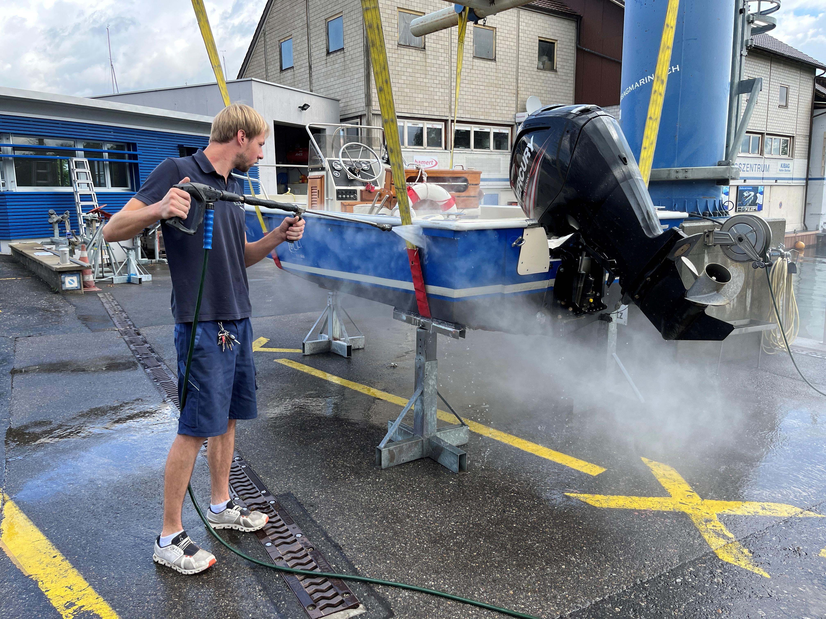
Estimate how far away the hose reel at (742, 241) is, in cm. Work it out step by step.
Endpoints: (704, 241), (771, 241)
Physical size: about 36.9 cm
Size in the image = 771 - 704 = 67 px
Focal length: about 590 px
Distance = focal length * physical size / size in the image = 590 * 36.9 / 67 = 324.9 cm
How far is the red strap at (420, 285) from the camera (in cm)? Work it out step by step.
Endpoints: (412, 248), (426, 317)
Physical size: about 36.7 cm
Size in the image = sqrt((426 - 412)^2 + (317 - 248)^2) = 70 px
Distance = focal length * physical size / size in the image = 590 * 36.7 / 70 = 309.3 cm
